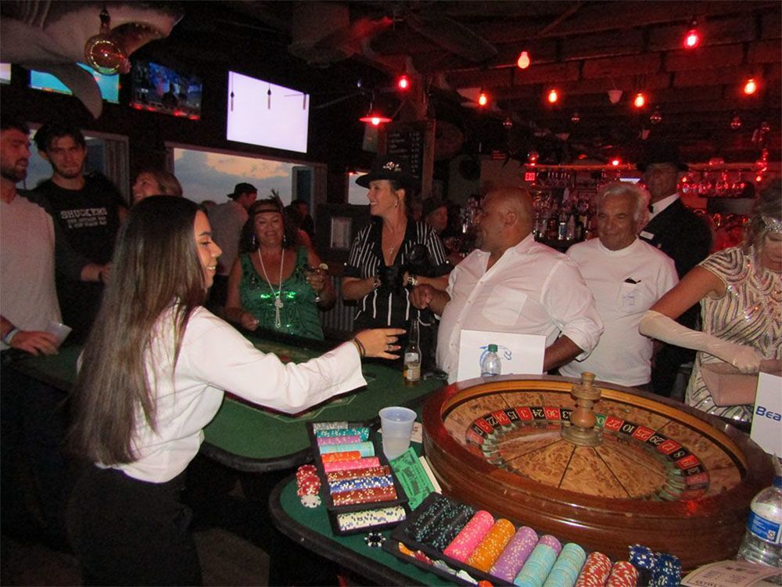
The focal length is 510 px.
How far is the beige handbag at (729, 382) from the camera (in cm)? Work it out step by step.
Edge pixels: (702, 377), (758, 377)
Physical size ≈ 16.7 cm
Size in pixels = 758 − 702 = 56 px
Distance = focal length × physical size / size in pixels = 510 × 16.7 / 56 = 152.1 cm
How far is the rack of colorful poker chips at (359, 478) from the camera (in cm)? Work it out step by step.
Edge pixels: (347, 422), (372, 531)
Physical size ≈ 25.4 cm
Size in pixels = √((372 − 347)² + (531 − 422)²) = 112 px
Distance = focal length × physical size / size in pixels = 510 × 25.4 / 112 = 115.7 cm
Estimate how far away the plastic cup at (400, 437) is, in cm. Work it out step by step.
Edge pixels: (393, 406), (393, 460)
Physical size ≈ 14.2 cm
Size in pixels = 460 − 406 = 54 px
Distance = focal length × physical size / size in pixels = 510 × 14.2 / 54 = 134.1 cm
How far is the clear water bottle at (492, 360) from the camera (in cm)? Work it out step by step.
Edge pixels: (490, 343), (491, 376)
Physical size ≈ 10.6 cm
Size in pixels = √((491 − 490)² + (376 − 343)²) = 33 px
Distance = focal length × physical size / size in pixels = 510 × 10.6 / 33 = 163.8 cm
